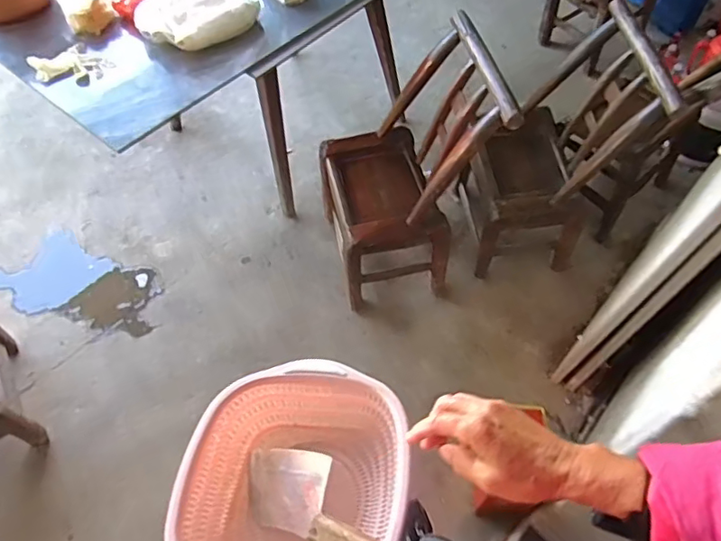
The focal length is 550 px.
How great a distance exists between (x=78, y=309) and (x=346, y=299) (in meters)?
0.845

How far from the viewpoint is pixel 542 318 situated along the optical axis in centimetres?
184.4

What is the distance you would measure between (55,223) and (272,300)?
87.4 cm

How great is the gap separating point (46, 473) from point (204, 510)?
3.844 feet

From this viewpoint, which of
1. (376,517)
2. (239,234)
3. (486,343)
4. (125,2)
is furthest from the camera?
(239,234)

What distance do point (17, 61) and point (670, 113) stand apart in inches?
63.25

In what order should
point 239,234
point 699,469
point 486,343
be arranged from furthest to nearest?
1. point 239,234
2. point 486,343
3. point 699,469

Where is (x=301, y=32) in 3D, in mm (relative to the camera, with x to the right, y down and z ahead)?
(-178, -734, 1670)

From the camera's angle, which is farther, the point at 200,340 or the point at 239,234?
the point at 239,234

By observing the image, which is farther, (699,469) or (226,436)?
(226,436)

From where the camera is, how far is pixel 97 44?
1496 mm

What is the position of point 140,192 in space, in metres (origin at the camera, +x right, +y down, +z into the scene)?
(-0.823, -0.296, 2.122)

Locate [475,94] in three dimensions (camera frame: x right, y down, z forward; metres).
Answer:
(0.298, -0.457, 1.382)

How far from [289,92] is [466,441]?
2.236 meters

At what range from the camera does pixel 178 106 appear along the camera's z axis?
1.328 metres

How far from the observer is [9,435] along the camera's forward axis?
5.070 feet

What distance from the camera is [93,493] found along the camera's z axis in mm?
1522

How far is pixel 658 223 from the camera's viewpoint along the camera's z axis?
2.038 metres

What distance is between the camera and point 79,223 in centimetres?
204.1

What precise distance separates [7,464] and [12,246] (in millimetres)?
792

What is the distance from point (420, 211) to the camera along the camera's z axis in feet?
4.808

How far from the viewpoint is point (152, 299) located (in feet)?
6.095

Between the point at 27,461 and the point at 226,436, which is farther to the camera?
the point at 27,461
